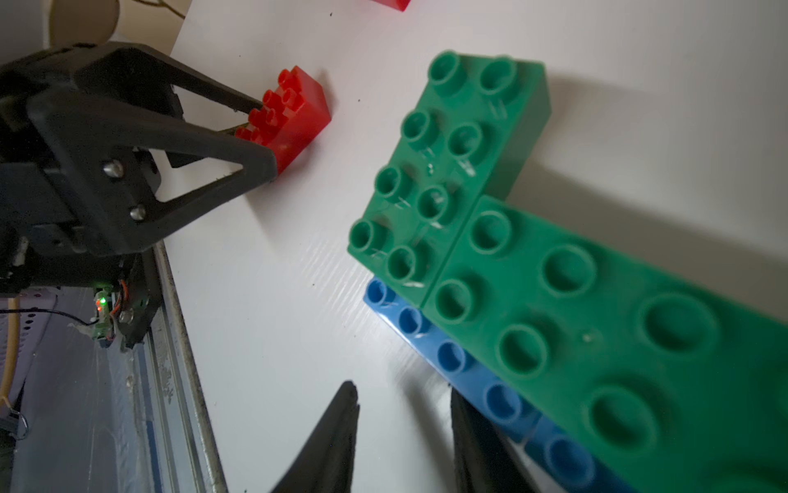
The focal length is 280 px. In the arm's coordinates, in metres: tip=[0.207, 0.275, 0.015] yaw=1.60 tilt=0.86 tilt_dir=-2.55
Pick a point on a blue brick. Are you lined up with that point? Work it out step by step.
Blue brick: pixel (403, 317)
Spot straight below the gripper: (415, 392)
Offset right in the image ~ 0.010 m (as if seen from straight overhead; perspective puts the point's pixel left of the landing spot)
Offset up in the image ~ 0.027 m
Image right, in the arm's axes = (cos(yaw), sin(yaw)) = (cos(1.60), sin(1.60)) = (-0.029, 1.000)
Image up, in the arm's axes = (-sin(yaw), cos(yaw)) = (-1.000, -0.029)
Move = offset right * image right + offset up * image up = 0.010 * (-0.029, 1.000) + 0.027 * (-1.000, -0.029) = (-0.027, 0.009) m
New position = tip + move = (0.207, 0.275) + (-0.027, 0.009) = (0.180, 0.284) m
Length of the move = sqrt((-0.027)**2 + 0.009**2) = 0.028 m
Lined up (within 0.02 m)? 0.028 >= 0.02, so no
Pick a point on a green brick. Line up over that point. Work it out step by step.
Green brick: pixel (472, 129)
Spot straight below the gripper: (415, 392)
Offset right in the image ~ 0.036 m
Offset up in the image ~ 0.072 m
Image right, in the arm's axes = (cos(yaw), sin(yaw)) = (cos(1.60), sin(1.60)) = (-0.029, 1.000)
Image up, in the arm's axes = (-sin(yaw), cos(yaw)) = (-1.000, -0.029)
Move = offset right * image right + offset up * image up = 0.036 * (-0.029, 1.000) + 0.072 * (-1.000, -0.029) = (-0.073, 0.034) m
New position = tip + move = (0.207, 0.275) + (-0.073, 0.034) = (0.134, 0.309) m
Length of the move = sqrt((-0.073)**2 + 0.034**2) = 0.081 m
Already lined up (within 0.02 m)? 0.081 >= 0.02, so no
